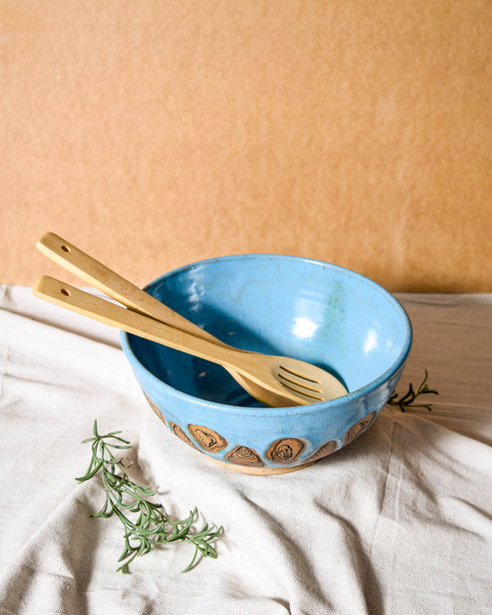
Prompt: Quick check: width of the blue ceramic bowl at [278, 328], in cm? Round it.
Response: 27 cm

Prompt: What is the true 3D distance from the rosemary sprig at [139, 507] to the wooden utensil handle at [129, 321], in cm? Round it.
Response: 16 cm

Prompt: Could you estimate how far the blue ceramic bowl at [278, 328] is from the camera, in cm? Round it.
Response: 94 cm

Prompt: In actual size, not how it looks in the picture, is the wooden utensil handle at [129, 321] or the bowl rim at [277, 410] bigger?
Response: the bowl rim

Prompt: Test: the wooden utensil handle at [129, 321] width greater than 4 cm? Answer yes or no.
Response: no

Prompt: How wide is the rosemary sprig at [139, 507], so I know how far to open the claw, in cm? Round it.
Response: 8 cm

